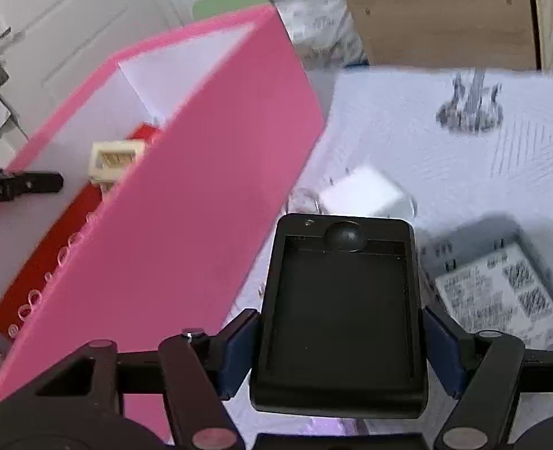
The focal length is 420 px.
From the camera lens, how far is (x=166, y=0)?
1.54 m

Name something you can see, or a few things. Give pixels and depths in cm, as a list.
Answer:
- black tray [339,315]: 12.5 cm

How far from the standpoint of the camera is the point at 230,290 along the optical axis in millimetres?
249

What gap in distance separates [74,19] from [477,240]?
1494 millimetres

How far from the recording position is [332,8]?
1148 millimetres

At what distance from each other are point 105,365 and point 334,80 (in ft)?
1.15

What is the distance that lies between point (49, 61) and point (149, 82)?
1093 millimetres

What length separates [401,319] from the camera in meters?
0.12

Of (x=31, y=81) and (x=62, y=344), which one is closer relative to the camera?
(x=62, y=344)

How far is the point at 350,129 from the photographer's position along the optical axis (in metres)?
0.32

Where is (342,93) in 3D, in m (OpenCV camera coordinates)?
(0.057, -0.116, 0.358)

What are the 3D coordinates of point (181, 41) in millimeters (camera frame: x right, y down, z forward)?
(-85, -153, 330)

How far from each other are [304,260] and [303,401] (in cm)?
5.0

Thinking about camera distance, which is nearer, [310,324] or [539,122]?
[310,324]

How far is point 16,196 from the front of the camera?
0.30 m

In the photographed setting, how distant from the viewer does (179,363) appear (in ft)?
0.27

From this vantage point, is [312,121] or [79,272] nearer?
[79,272]

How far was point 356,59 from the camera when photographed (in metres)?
1.25
